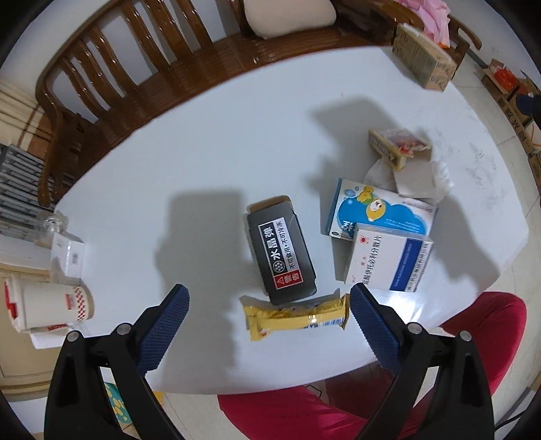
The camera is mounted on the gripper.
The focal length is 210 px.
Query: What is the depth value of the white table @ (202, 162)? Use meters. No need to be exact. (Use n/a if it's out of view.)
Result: 0.27 m
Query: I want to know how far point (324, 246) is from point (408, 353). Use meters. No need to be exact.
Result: 0.17 m
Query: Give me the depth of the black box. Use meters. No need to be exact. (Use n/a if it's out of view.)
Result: 0.20 m
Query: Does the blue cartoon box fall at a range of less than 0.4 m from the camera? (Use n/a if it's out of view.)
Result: yep
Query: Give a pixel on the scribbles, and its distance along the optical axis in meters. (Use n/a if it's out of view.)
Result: n/a
